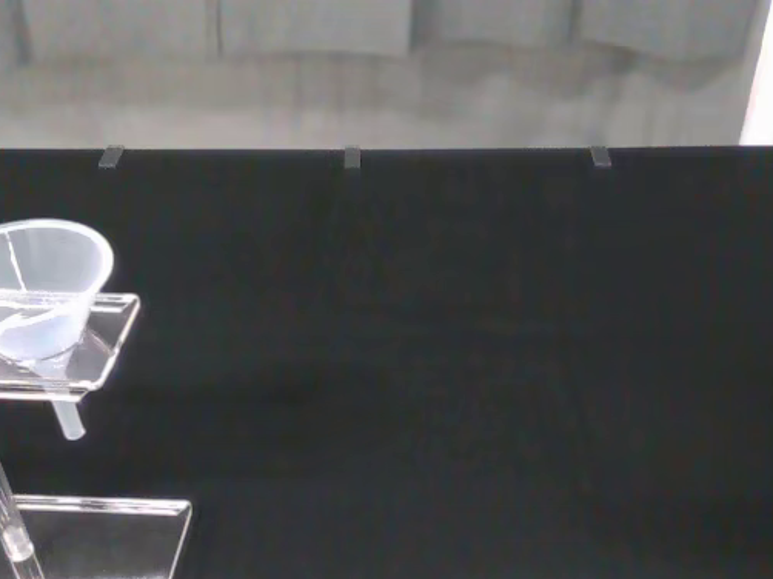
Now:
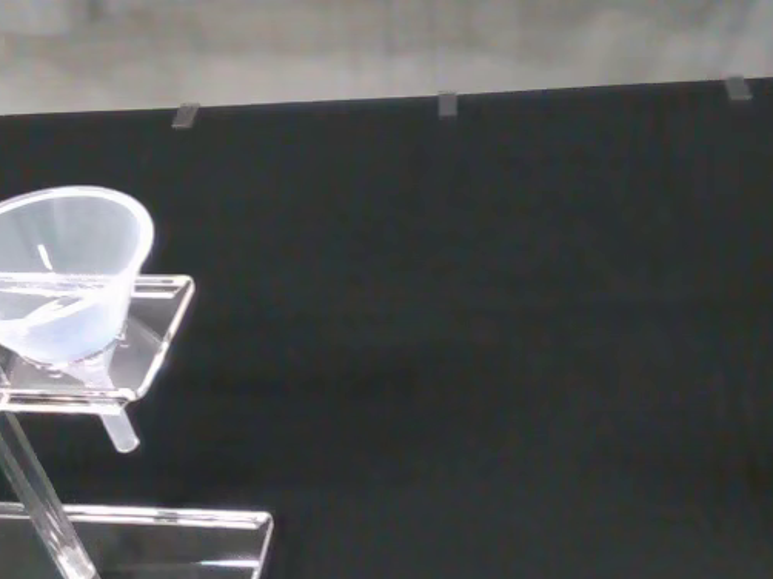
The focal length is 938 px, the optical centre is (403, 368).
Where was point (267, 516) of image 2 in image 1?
[187, 504]
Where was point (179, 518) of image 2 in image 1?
[110, 506]
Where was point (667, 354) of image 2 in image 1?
[528, 376]
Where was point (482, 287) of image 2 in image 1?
[377, 317]
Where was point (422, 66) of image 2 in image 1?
[330, 122]
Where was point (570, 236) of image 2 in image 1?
[453, 276]
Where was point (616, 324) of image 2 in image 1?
[488, 350]
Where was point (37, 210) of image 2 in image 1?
[15, 237]
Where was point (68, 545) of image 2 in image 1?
[13, 525]
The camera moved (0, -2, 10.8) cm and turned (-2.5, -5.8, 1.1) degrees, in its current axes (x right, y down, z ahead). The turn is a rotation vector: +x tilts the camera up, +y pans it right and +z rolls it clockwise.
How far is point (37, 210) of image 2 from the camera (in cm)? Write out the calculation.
In image 1: (15, 237)
Lens distortion: small
Corrected for the turn = (15, 237) rotated by (2.5, 5.8, -1.1) degrees = (117, 207)
Disparity in x = 117 − 37 = 80 px
Pixels from centre = 117 − 403 = -286 px
Depth = (focal length × move right − pixels from centre × move ahead) / disparity = (938 × 0 − (-286) × 10.8) / 80 = (0 − (-3088.8)) / 80 = 3088.8 / 80 = 38.6 cm
